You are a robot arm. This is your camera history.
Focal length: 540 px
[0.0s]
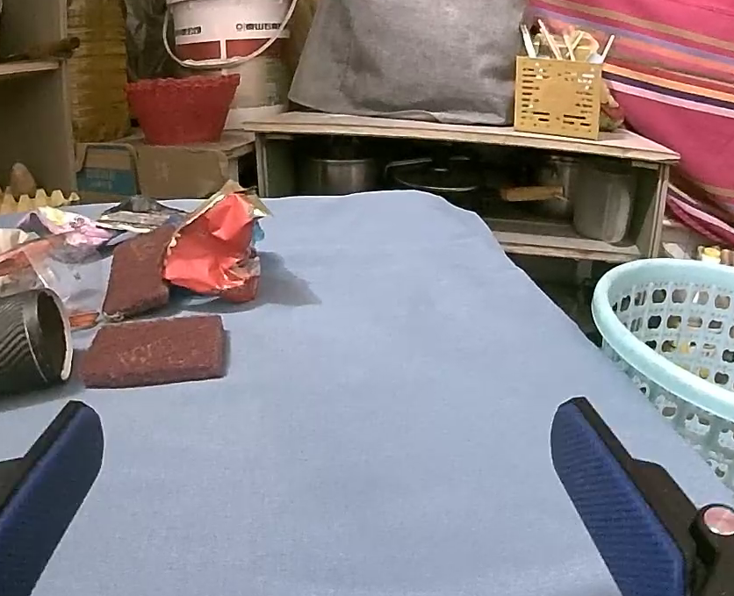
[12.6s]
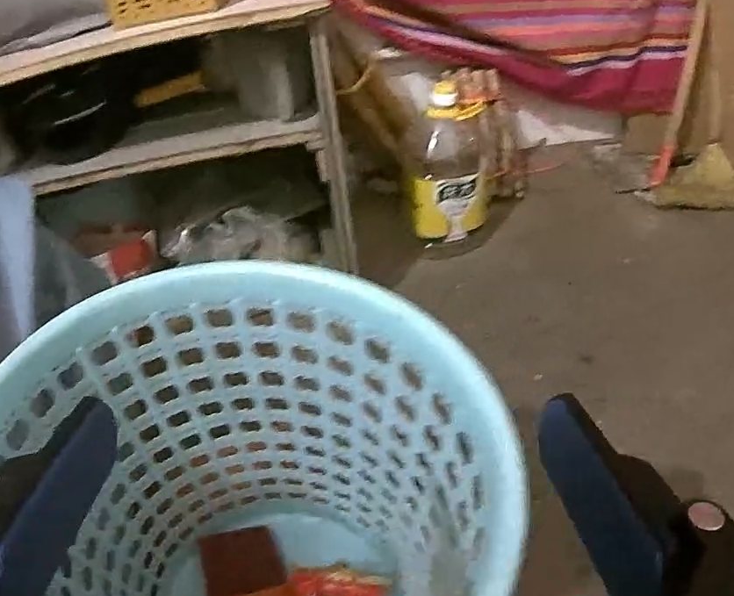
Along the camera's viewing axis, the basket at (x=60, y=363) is 25.6 cm out.
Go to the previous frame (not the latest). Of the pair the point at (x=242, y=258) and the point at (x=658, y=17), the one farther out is the point at (x=658, y=17).
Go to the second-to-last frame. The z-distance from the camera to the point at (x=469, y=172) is 101.5 cm.
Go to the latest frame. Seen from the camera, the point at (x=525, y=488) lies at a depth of 18.3 cm.
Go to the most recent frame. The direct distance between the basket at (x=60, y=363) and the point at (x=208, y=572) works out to 21.2 cm.
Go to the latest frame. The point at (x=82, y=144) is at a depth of 73.8 cm.
